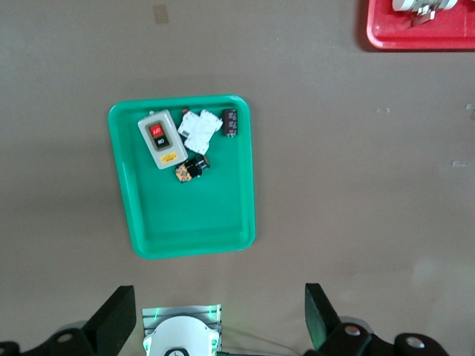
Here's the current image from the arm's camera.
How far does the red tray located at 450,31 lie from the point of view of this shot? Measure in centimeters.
57.2 cm
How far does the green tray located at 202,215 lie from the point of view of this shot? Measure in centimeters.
63.4 cm
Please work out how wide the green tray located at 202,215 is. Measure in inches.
10.5 in
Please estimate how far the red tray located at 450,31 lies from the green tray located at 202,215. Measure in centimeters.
63.2 cm
